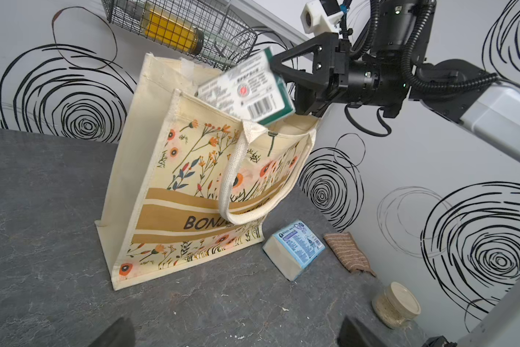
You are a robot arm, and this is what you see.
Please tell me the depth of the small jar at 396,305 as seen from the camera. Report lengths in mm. 580 millimetres.
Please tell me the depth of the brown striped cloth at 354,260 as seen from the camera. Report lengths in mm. 725 millimetres.
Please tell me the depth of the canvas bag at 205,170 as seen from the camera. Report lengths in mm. 329 millimetres.
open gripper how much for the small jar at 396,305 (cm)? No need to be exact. Approximately 10 centimetres.
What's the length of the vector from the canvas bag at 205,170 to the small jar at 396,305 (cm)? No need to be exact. I'd say 56 centimetres.
